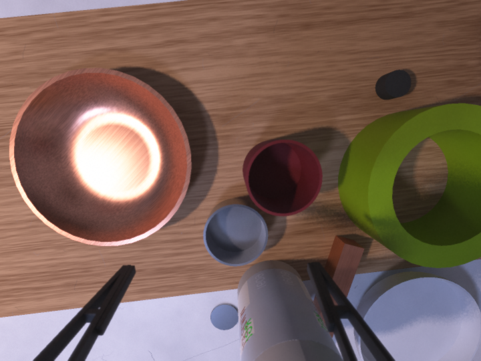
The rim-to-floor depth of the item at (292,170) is 4.3 centimeters.
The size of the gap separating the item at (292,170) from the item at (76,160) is 3.7 centimeters.
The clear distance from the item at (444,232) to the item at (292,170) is 3.0 centimeters.
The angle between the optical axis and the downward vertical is 9 degrees.
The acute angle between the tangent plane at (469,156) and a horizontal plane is 90 degrees.
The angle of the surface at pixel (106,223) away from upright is 48 degrees.
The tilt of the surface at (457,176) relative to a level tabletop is 90 degrees.
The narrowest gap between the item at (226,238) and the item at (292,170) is 0.7 centimeters.
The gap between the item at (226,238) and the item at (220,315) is 4.7 centimeters.
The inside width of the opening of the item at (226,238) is 4.4 centimeters.
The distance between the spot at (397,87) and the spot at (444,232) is 11.0 centimeters.
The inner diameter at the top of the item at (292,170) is 4.5 centimeters.
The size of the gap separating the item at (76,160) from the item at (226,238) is 2.2 centimeters.
